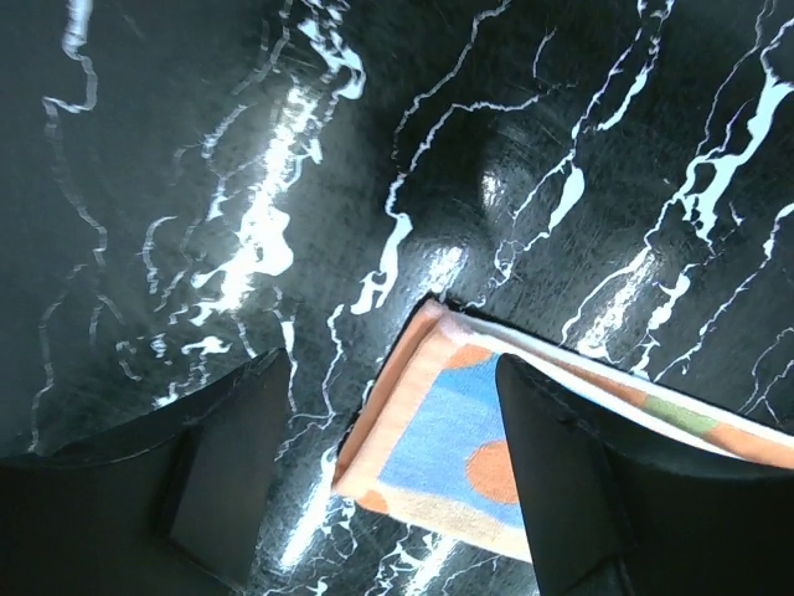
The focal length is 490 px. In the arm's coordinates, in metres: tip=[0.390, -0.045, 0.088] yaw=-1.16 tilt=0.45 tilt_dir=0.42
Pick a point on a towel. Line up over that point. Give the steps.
Towel: at (423, 460)
Where the gripper would land: (394, 278)
Gap right in the picture ≈ 0.016 m
Gap up in the picture ≈ -0.096 m
Picture right, in the arm's axes = (cos(yaw), sin(yaw)) = (cos(-1.16), sin(-1.16)) = (0.399, -0.917)
Picture up, in the arm's axes = (-sin(yaw), cos(yaw)) = (0.917, 0.399)
Move = gap right × picture right + gap up × picture up = 0.016 × (0.399, -0.917) + (-0.096) × (0.917, 0.399) = (-0.082, -0.053) m
New position = tip + move = (0.390, -0.045) + (-0.082, -0.053) = (0.308, -0.098) m
Length of the move = √((-0.082)² + (-0.053)²) = 0.098 m
Already lined up (within 0.02 m)? 0.098 ≥ 0.02, so no
